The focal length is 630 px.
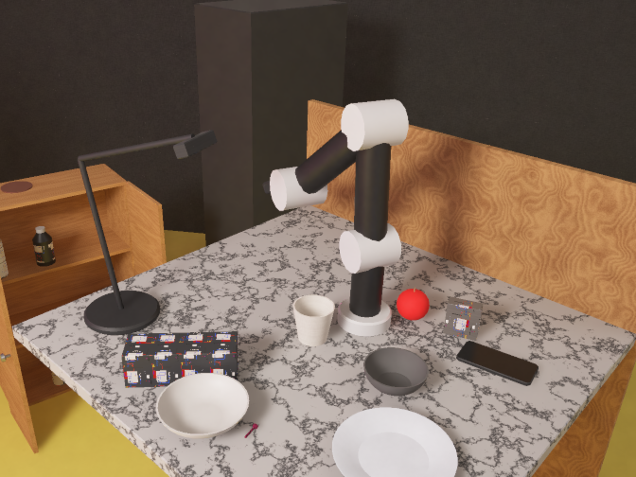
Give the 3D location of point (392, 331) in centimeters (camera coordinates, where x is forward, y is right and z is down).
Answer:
(135.1, 15.8, 19.8)

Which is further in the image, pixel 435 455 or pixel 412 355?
pixel 412 355

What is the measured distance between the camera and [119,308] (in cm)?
135.3

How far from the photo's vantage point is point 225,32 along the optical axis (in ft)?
6.99

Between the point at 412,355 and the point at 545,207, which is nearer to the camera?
the point at 412,355

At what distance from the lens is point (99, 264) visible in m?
2.52

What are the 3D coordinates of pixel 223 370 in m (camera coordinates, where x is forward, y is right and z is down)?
(1.161, -0.173, 0.242)

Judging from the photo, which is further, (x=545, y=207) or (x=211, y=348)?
(x=545, y=207)

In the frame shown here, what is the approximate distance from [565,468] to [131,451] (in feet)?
4.52

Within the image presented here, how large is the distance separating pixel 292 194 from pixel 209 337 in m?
0.33

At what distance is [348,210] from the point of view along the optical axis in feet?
6.01

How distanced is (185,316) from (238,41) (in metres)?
1.10

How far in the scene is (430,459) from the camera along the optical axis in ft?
3.37

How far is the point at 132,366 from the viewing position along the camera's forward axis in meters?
1.14

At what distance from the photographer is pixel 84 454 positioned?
2128mm

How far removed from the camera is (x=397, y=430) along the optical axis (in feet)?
3.55

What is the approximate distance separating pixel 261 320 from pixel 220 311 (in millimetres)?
98
